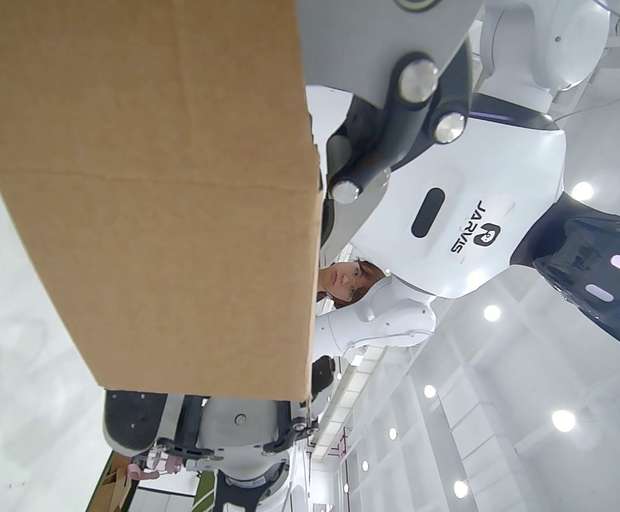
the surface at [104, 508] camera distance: 60 centimetres.
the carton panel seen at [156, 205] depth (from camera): 6 centimetres.
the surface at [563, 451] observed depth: 316 centimetres.
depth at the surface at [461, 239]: 36 centimetres.
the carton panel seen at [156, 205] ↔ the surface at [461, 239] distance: 38 centimetres.
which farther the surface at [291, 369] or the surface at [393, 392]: The surface at [393, 392].
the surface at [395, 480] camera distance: 498 centimetres.
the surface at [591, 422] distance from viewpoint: 302 centimetres.
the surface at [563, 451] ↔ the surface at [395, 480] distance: 307 centimetres.
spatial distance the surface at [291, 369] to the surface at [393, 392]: 657 centimetres.
